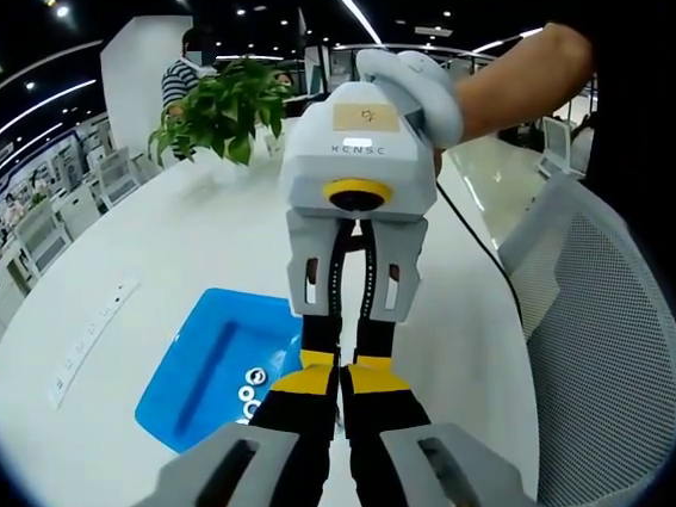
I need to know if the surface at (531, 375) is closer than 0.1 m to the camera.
No.
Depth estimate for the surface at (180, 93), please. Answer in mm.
962
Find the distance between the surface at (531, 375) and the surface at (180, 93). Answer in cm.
164.0
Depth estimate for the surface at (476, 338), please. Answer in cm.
23.2
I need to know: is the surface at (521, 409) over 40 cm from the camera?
No.
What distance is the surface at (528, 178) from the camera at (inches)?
103.1
